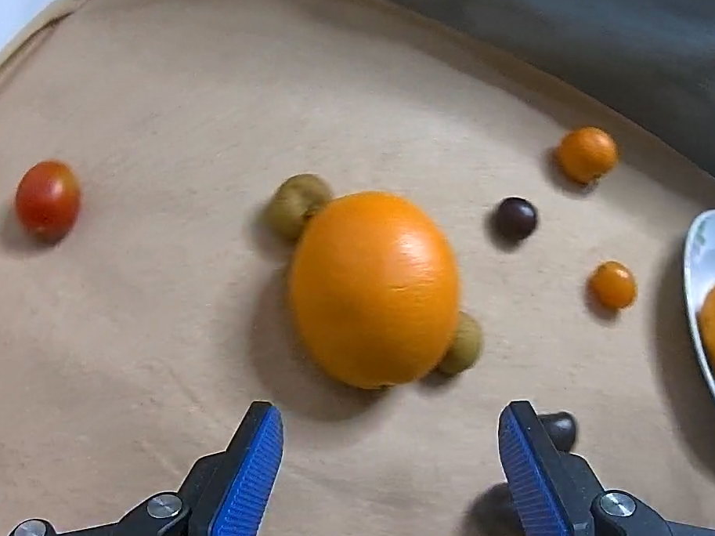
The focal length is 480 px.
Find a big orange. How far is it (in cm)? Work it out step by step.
Pixel: (372, 287)
Edge pixels: (353, 194), (395, 386)
Span in pixels = √((395 − 353)² + (386 − 194)²) = 197 px
True span ≈ 6.9 cm
Depth = focal length × true span ÷ span in pixels = 480 × 6.9 ÷ 197 = 16.8 cm
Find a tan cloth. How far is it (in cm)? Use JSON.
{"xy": [8, 393], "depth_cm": 13.7}
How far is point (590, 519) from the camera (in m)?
0.070
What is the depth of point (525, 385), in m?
0.214
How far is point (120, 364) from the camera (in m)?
0.159
